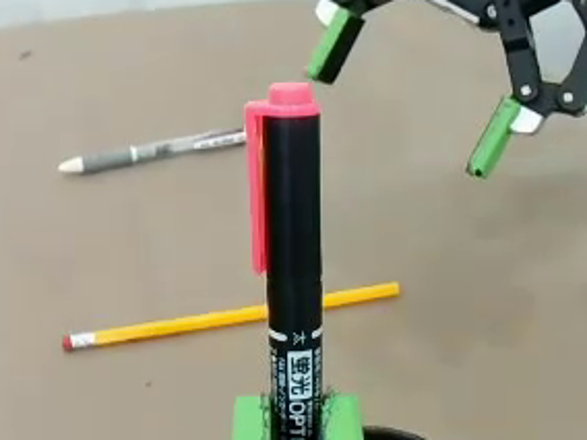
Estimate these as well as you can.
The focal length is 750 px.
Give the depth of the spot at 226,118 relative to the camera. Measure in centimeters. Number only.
54.7

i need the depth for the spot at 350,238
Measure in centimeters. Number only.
44.9

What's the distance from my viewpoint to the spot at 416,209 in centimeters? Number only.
47.3

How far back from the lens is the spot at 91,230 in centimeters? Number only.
44.4

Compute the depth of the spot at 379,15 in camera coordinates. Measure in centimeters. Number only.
70.3

